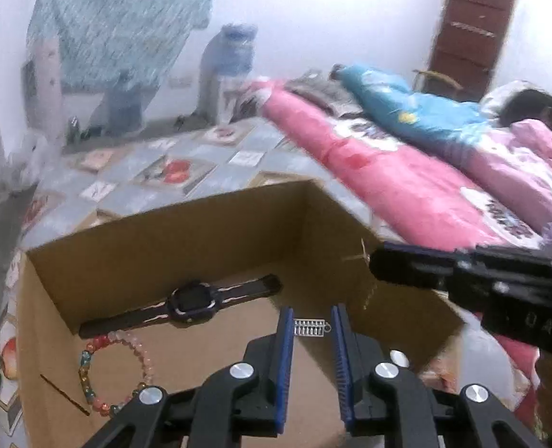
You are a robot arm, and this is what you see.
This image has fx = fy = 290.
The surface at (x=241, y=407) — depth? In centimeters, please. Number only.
6.8

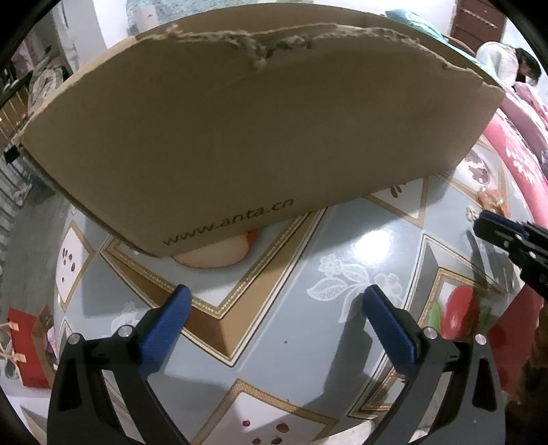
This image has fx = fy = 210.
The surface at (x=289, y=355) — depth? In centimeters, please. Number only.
9.8

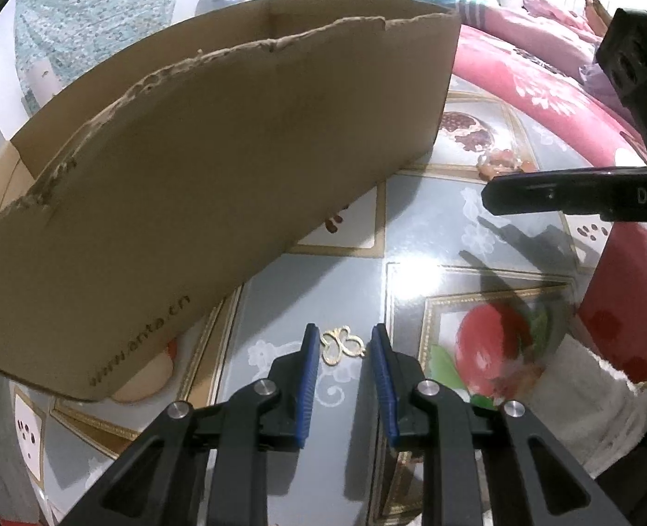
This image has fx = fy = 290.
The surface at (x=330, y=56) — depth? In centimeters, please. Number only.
8.3

